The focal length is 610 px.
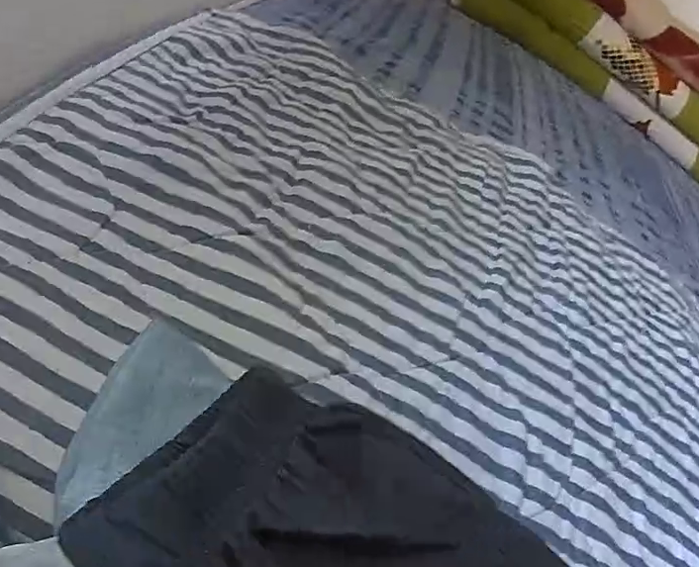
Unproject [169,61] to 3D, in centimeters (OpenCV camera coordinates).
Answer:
(-15.9, -22.4, 55.7)

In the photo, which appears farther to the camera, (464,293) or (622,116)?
(622,116)

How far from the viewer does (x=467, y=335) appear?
1.487 ft

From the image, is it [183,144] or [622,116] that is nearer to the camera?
[183,144]

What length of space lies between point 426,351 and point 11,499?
0.281m

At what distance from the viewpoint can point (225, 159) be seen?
0.472m

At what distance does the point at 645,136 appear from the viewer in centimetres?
126.7

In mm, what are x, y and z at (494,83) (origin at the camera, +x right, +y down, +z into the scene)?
(248, -332, 953)

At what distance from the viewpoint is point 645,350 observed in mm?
601

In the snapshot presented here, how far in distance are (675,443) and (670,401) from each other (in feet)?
0.179

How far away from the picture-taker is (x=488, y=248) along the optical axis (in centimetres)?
55.3

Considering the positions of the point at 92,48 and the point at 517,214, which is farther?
the point at 517,214

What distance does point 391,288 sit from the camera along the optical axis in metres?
0.450

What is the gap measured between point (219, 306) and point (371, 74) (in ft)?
1.625

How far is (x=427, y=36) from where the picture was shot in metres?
0.990

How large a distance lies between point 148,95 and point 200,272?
21.5cm

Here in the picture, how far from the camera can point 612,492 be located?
1.427ft

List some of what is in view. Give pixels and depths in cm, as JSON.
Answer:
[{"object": "striped bed cover", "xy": [287, 211], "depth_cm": 46.3}]
